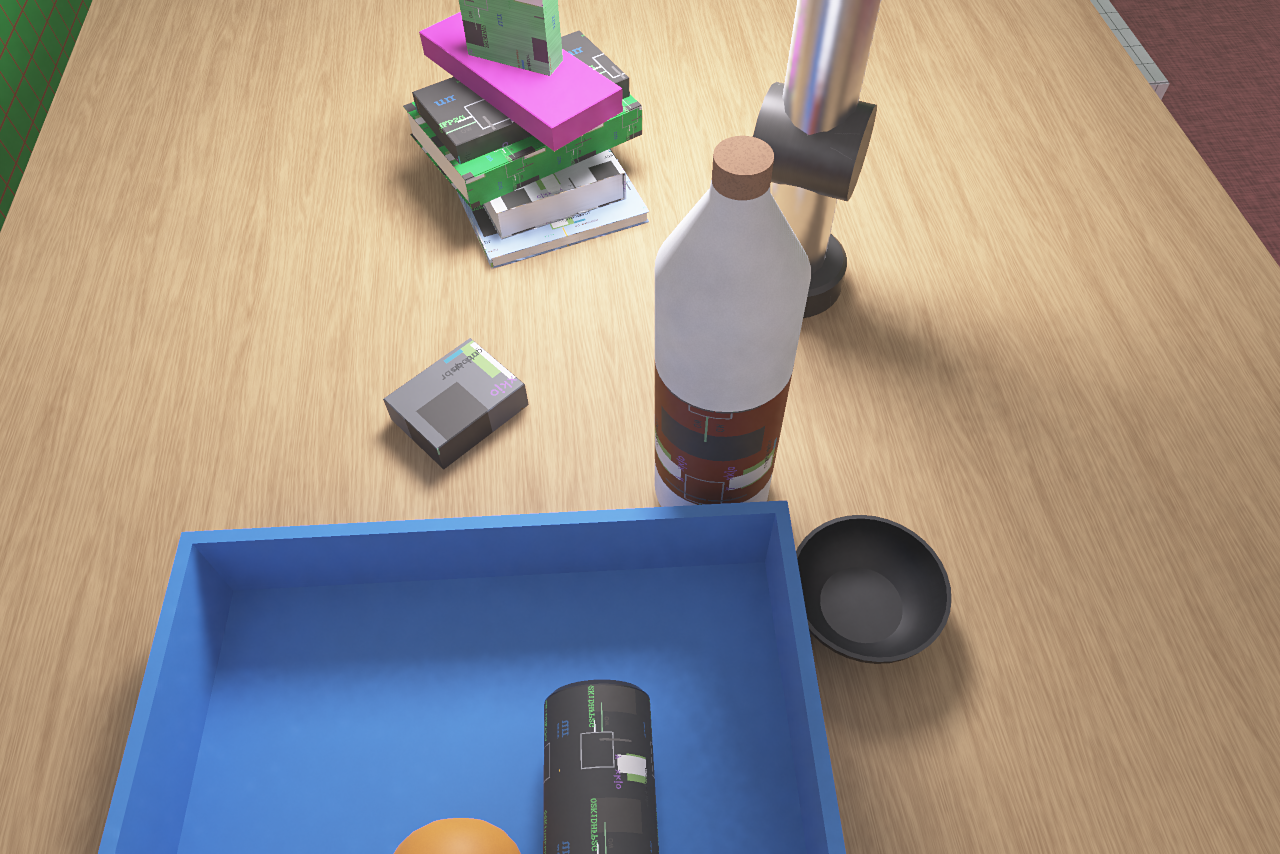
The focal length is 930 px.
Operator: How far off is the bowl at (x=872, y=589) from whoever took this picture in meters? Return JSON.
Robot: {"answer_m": 0.657}
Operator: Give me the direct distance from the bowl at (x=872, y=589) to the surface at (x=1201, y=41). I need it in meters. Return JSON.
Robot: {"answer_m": 2.514}
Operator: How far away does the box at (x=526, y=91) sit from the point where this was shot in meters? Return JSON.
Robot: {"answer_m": 0.795}
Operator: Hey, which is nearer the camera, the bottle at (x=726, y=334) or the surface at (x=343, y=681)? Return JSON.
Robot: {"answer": "bottle at (x=726, y=334)"}
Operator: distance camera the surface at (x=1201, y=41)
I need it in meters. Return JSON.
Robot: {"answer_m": 2.464}
